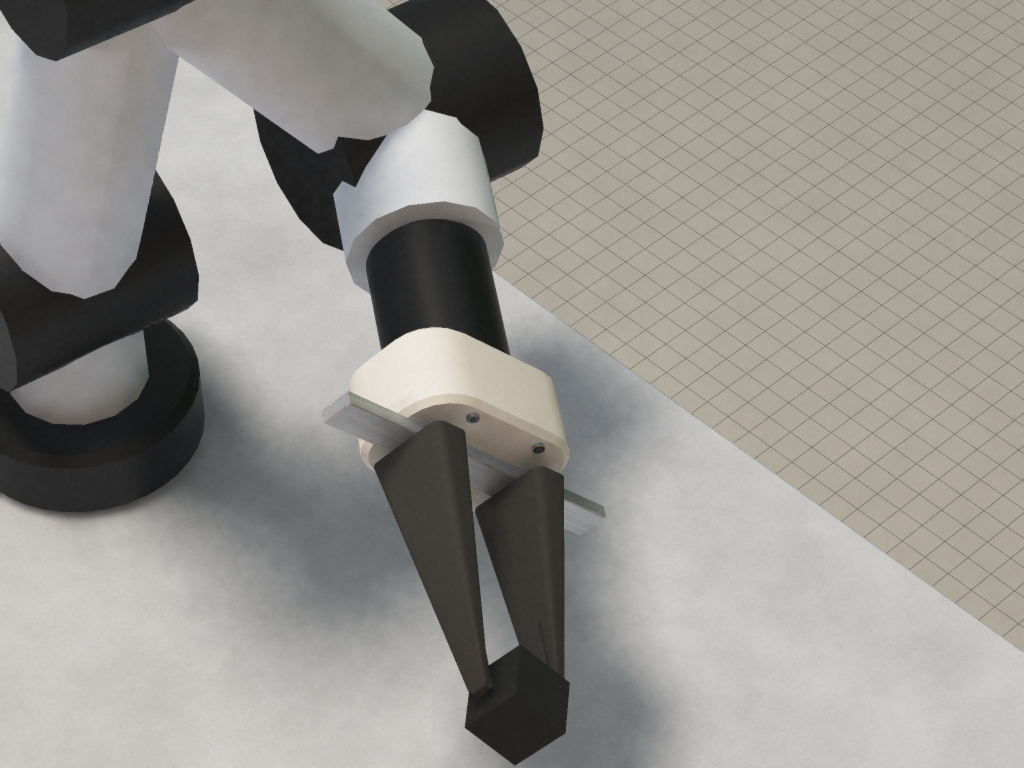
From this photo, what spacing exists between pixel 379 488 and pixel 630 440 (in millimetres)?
112

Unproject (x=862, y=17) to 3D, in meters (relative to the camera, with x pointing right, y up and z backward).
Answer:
(0.291, 0.305, -2.562)

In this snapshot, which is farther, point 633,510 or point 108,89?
point 633,510

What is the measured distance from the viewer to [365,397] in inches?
43.25

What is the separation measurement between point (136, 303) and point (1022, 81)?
138.8cm

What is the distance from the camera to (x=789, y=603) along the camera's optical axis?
1.273m

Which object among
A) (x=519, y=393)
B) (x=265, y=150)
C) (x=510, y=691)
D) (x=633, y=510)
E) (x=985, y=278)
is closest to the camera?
(x=510, y=691)

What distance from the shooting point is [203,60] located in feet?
3.586

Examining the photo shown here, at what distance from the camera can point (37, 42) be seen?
41.19 inches

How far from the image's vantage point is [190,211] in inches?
56.84

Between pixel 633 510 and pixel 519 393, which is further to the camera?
pixel 633 510

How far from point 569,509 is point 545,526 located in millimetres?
40

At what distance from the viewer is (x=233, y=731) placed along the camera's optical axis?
4.028 feet

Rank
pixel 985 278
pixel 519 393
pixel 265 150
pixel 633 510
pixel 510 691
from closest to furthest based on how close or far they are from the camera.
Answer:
pixel 510 691
pixel 519 393
pixel 265 150
pixel 633 510
pixel 985 278

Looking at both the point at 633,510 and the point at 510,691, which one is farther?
the point at 633,510

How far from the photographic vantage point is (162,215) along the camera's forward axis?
1252mm

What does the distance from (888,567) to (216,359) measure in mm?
315

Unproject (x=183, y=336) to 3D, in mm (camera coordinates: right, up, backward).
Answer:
(-143, 21, -1339)

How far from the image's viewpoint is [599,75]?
251.2 centimetres

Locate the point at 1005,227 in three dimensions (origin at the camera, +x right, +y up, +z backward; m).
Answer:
(0.381, 0.121, -2.381)

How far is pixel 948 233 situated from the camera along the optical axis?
7.797 ft

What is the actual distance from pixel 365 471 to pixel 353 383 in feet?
0.727

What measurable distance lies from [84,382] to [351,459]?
0.124m
